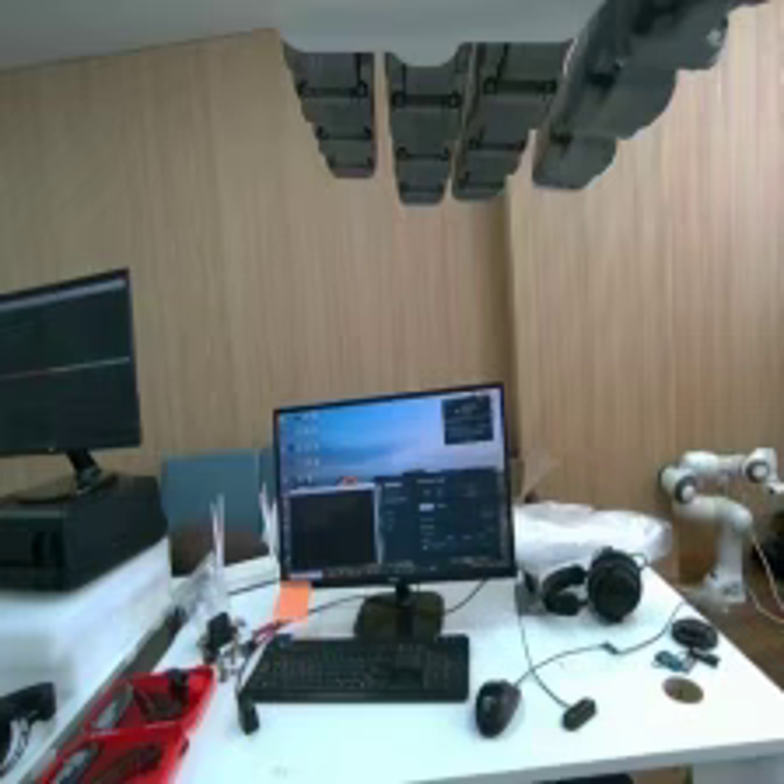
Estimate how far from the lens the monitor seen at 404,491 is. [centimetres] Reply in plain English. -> The monitor seen at 404,491 appears at a camera distance of 108.9 centimetres.
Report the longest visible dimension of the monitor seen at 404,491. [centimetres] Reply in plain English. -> Physically, the monitor seen at 404,491 is about 53.4 centimetres in length.
